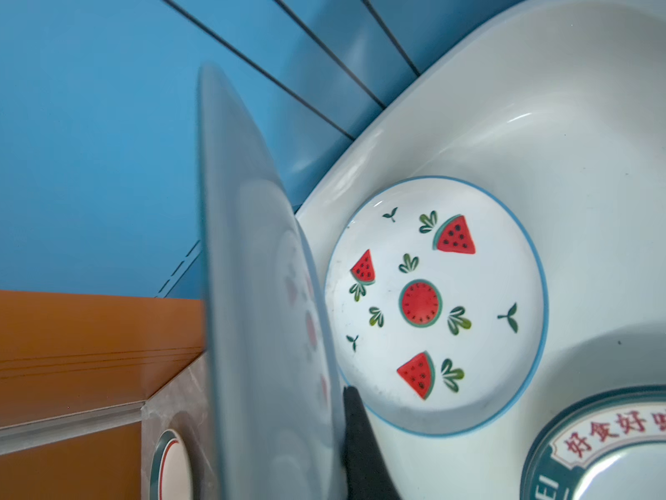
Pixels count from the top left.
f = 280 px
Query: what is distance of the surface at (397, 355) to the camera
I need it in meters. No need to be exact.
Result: 0.26 m.
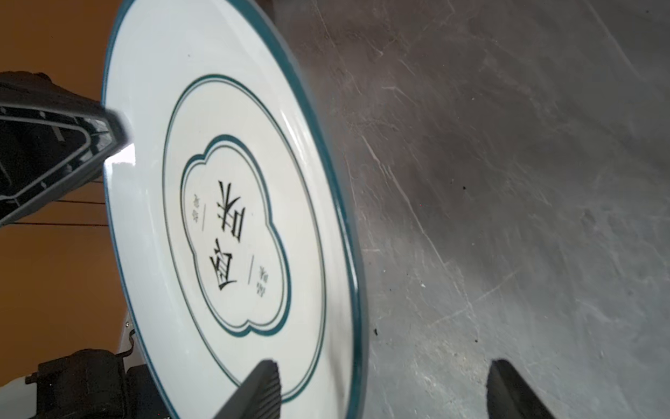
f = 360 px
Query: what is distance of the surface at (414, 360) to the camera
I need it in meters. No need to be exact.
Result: 0.25 m.
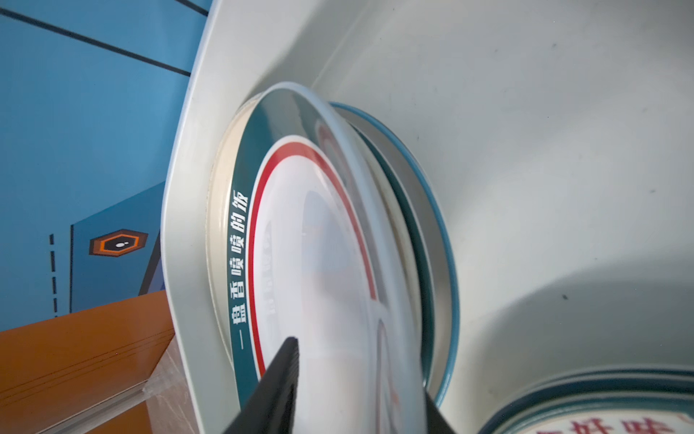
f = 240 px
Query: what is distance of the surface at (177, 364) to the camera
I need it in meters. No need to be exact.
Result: 0.49 m.
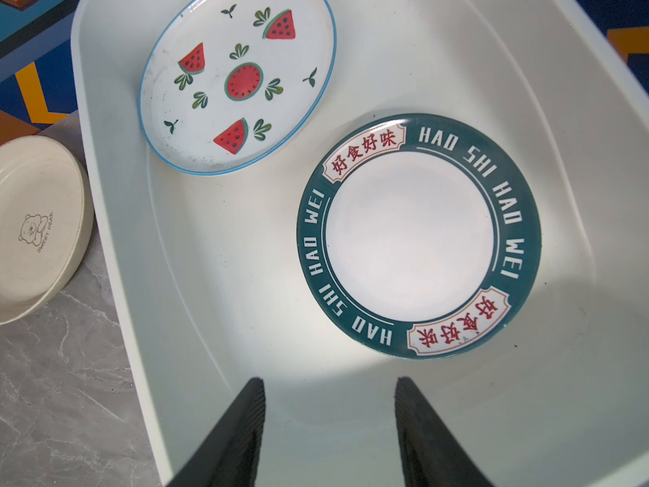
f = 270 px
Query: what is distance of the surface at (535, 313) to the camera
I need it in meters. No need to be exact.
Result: 0.21 m.
